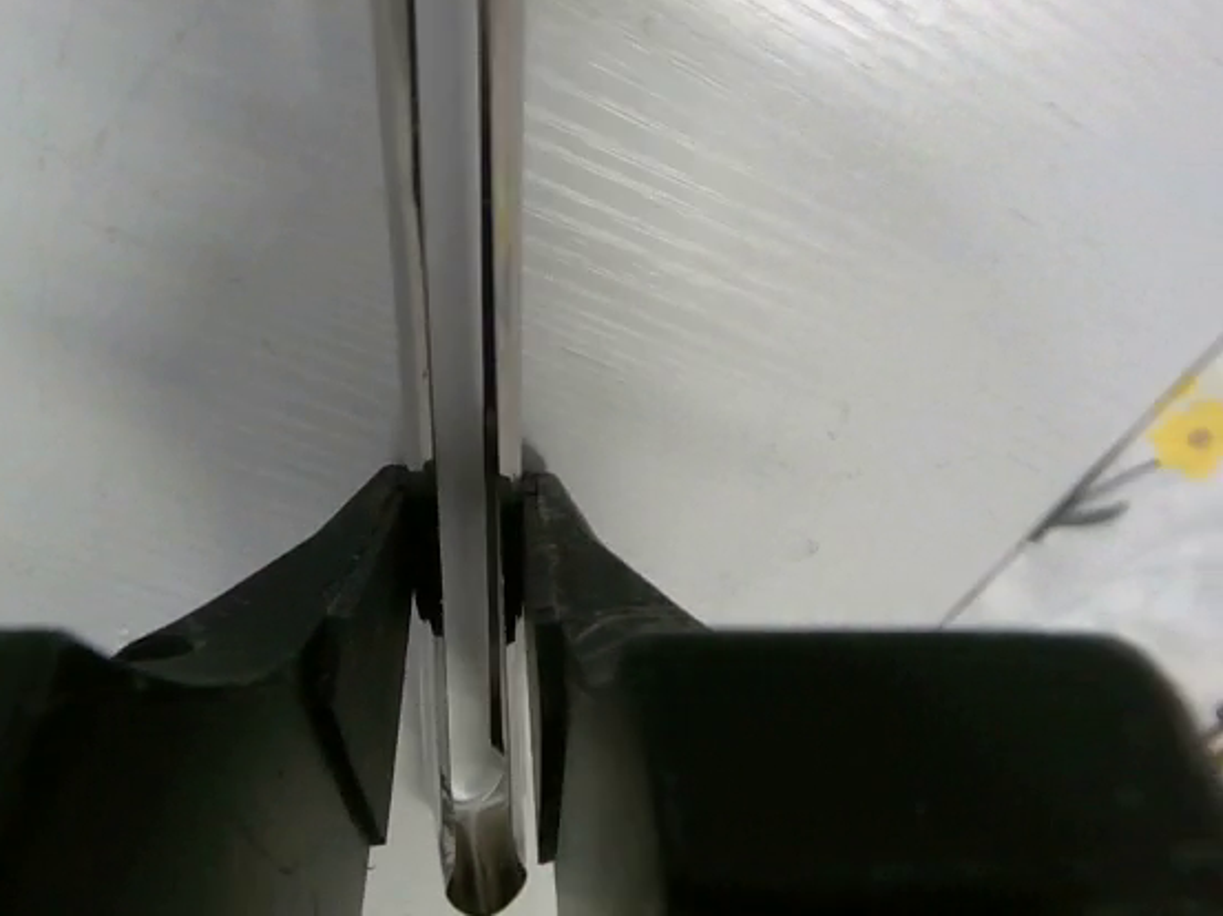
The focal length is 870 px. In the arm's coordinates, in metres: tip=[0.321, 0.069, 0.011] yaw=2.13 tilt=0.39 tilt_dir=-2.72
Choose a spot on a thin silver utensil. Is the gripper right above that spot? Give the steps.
Thin silver utensil: pixel (454, 186)
Where the gripper would land: (469, 491)
Gap right in the picture: about -0.001 m
Gap up in the picture: about 0.054 m
Picture right, in the arm's axes = (cos(yaw), sin(yaw)) = (cos(2.13), sin(2.13)) = (-0.531, 0.848)
Picture up, in the arm's axes = (-sin(yaw), cos(yaw)) = (-0.848, -0.531)
Move = gap right * picture right + gap up * picture up = -0.001 * (-0.531, 0.848) + 0.054 * (-0.848, -0.531) = (-0.045, -0.030) m
Target = tip + move = (0.321, 0.069) + (-0.045, -0.030) = (0.276, 0.039) m
Distance to move = sqrt((-0.045)^2 + (-0.030)^2) = 0.054 m
Lined up (within 0.02 m)? 0.054 >= 0.02, so no
